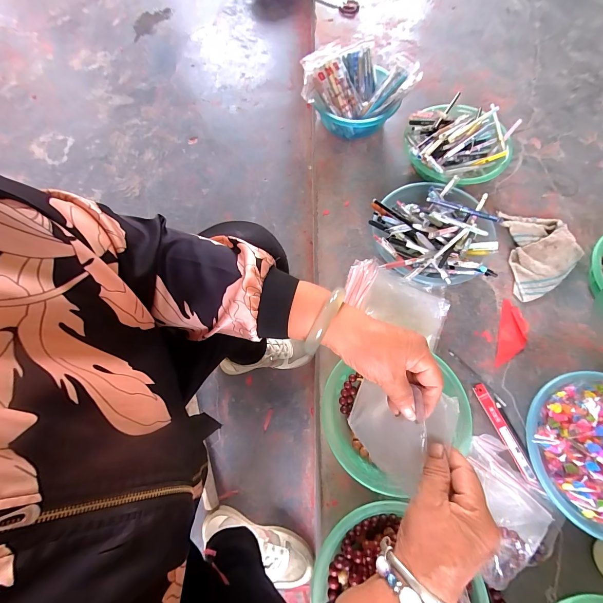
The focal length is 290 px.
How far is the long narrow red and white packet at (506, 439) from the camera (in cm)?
52.5
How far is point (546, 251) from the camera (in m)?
0.603
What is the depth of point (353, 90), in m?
0.676
